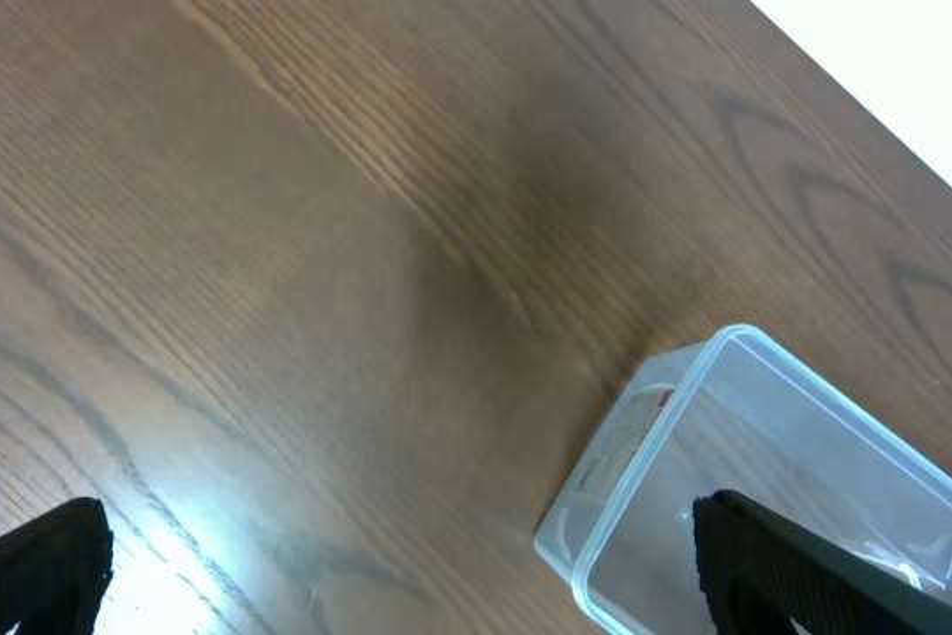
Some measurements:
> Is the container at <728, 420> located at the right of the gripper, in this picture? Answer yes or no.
Yes
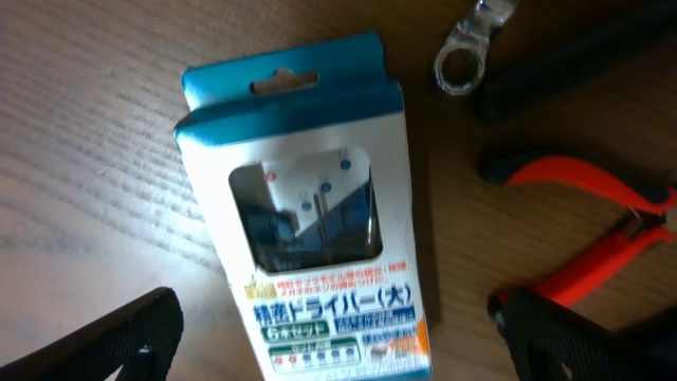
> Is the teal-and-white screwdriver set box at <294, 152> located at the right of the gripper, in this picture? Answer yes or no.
No
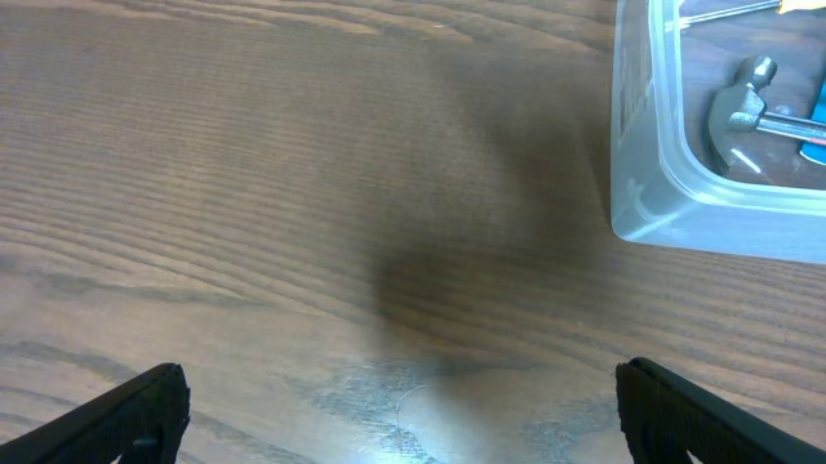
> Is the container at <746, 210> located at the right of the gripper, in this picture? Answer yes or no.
Yes
